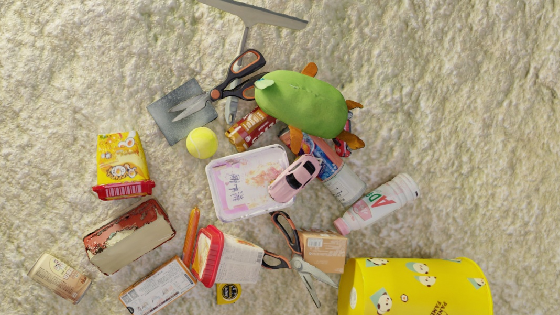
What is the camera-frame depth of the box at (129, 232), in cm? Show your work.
Edge pixels: (89, 260), (167, 213)
Real size parallel to the image plane ≈ 18.1 cm
Size in the image = sqrt((167 - 89)^2 + (260 - 213)^2) = 91 px
Focal length ≈ 480 px
Depth = focal length * real size / size in the image = 480 * 18.1 / 91 = 95.5 cm
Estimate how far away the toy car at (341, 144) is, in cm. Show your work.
Edge pixels: (349, 111), (347, 157)
Real size parallel to the image plane ≈ 10.0 cm
Size in the image = sqrt((349 - 347)^2 + (157 - 111)^2) = 46 px
Depth = focal length * real size / size in the image = 480 * 10.0 / 46 = 104.3 cm
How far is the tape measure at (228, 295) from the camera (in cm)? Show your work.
Edge pixels: (216, 294), (241, 294)
Real size parallel to the image plane ≈ 5.5 cm
Size in the image = 241 - 216 = 25 px
Depth = focal length * real size / size in the image = 480 * 5.5 / 25 = 105.6 cm
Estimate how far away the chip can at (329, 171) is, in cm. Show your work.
Edge pixels: (287, 127), (356, 201)
Real size parallel to the image plane ≈ 21.8 cm
Size in the image = sqrt((356 - 287)^2 + (201 - 127)^2) = 101 px
Depth = focal length * real size / size in the image = 480 * 21.8 / 101 = 103.6 cm
